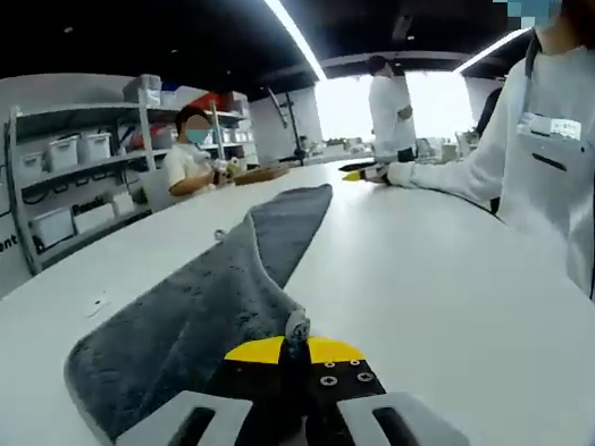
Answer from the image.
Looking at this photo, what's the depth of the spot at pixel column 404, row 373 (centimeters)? 11 centimeters.
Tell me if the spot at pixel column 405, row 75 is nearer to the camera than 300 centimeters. No.
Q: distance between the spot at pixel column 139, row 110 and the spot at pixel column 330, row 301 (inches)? 114 inches.
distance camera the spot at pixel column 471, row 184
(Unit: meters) 0.40 meters.
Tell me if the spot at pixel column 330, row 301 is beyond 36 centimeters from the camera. No.
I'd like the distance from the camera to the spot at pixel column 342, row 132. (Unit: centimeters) 592 centimeters.
